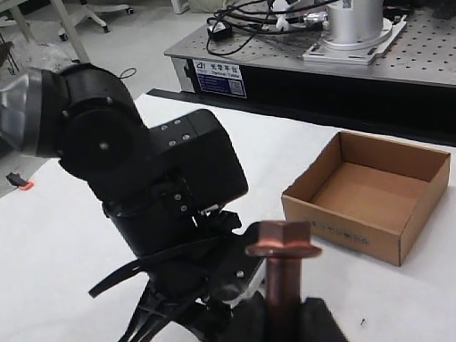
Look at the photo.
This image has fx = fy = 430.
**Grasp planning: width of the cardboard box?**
16.3 cm.

